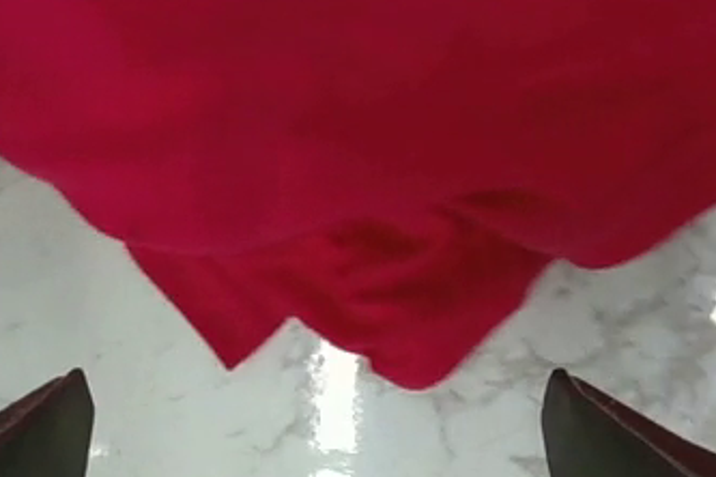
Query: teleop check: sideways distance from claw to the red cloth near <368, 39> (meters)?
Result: right: 0.015
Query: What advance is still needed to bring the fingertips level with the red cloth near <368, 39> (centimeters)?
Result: 12.4
